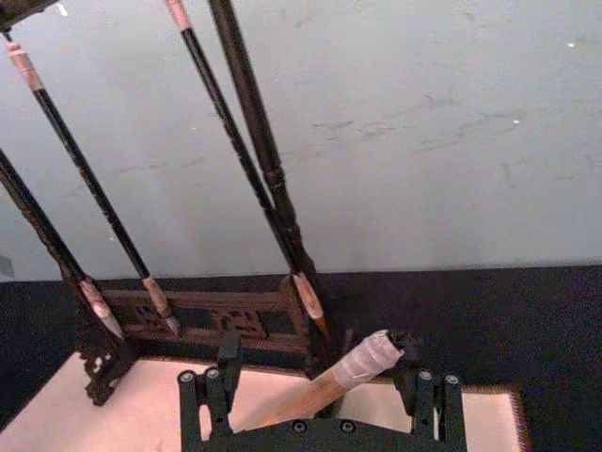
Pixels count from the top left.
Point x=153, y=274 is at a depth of 58 centimetres.
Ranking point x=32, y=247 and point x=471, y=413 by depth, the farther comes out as point x=32, y=247.
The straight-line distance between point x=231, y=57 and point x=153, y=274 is 47 centimetres.
